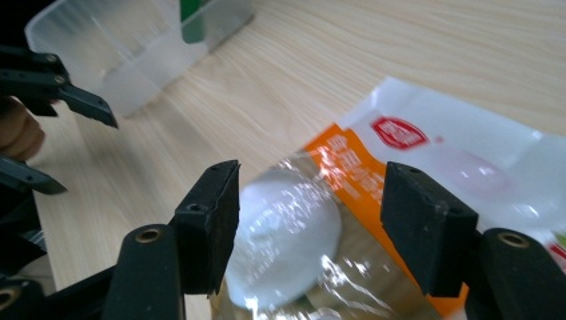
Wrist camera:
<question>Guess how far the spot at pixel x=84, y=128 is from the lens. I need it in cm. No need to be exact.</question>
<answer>I'd say 37 cm.</answer>
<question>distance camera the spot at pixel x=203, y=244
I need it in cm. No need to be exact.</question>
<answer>Somewhere near 7 cm.</answer>
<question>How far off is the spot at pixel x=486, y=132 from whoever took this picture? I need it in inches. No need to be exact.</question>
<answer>The spot at pixel x=486, y=132 sits about 6 in away.</answer>
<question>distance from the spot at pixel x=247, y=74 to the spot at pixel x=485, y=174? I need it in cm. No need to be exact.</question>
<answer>My estimate is 24 cm.</answer>
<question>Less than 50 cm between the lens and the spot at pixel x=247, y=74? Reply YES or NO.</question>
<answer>YES</answer>
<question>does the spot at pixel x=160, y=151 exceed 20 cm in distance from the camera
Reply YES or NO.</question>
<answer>YES</answer>
